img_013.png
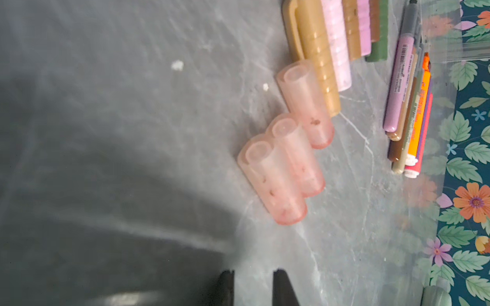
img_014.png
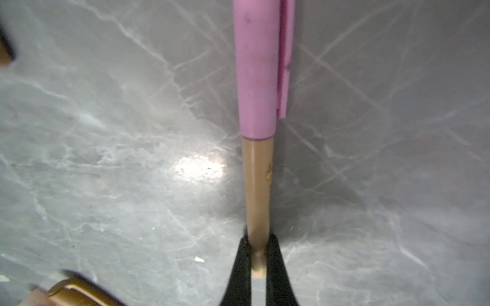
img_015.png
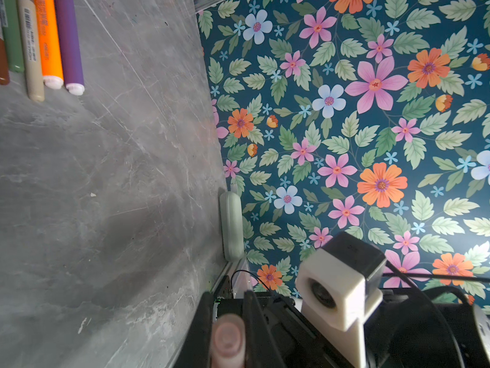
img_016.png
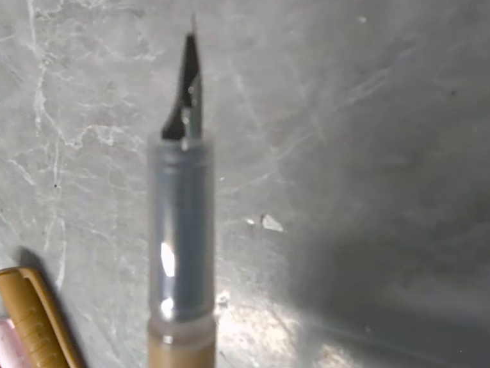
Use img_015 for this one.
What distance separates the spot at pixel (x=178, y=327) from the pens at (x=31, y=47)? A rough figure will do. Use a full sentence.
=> The actual distance between the spot at pixel (x=178, y=327) and the pens at (x=31, y=47) is close to 0.36 m.
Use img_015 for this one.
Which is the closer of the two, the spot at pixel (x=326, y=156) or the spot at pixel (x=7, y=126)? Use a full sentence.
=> Of the spot at pixel (x=326, y=156) and the spot at pixel (x=7, y=126), nearest the camera position is the spot at pixel (x=7, y=126).
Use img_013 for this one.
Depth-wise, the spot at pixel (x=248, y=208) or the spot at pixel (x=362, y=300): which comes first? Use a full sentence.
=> Looking at the spot at pixel (x=248, y=208) and the spot at pixel (x=362, y=300), the camera sits closer to the spot at pixel (x=248, y=208).
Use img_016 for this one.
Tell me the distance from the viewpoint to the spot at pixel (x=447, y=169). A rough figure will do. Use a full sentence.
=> Looking through the camera, the spot at pixel (x=447, y=169) is about 0.11 m away.
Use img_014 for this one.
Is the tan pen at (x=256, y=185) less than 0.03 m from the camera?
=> No
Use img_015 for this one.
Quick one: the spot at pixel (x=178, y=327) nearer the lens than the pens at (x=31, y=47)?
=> No
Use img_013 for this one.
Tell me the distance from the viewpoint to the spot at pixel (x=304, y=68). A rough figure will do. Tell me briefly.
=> The depth of the spot at pixel (x=304, y=68) is 0.10 m.
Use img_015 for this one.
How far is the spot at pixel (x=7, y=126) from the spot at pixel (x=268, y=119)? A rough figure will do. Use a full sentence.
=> The actual distance between the spot at pixel (x=7, y=126) and the spot at pixel (x=268, y=119) is close to 0.59 m.
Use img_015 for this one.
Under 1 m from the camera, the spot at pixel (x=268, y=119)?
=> Yes
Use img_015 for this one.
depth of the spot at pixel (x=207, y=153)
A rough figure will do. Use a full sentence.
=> Measured from the camera, the spot at pixel (x=207, y=153) is 0.52 m away.
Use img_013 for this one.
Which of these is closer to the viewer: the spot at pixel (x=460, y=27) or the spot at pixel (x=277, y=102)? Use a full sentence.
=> Between the spot at pixel (x=460, y=27) and the spot at pixel (x=277, y=102), the lens is nearest to the spot at pixel (x=277, y=102).
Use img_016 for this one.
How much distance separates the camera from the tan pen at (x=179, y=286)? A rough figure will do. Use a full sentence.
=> The depth at the tan pen at (x=179, y=286) is 0.07 m.
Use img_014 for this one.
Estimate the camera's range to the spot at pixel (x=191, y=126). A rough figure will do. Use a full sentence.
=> The range from the camera to the spot at pixel (x=191, y=126) is 0.07 m.
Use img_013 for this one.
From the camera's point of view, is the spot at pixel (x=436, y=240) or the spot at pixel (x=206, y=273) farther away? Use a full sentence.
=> Of the two, the spot at pixel (x=206, y=273) and the spot at pixel (x=436, y=240), the farther is the spot at pixel (x=436, y=240).
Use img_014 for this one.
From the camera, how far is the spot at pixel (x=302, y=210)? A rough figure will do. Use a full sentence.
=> The range from the camera to the spot at pixel (x=302, y=210) is 0.09 m.
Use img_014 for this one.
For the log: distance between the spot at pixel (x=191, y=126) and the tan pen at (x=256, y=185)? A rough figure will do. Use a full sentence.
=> Between the spot at pixel (x=191, y=126) and the tan pen at (x=256, y=185), the distance is 0.04 m.
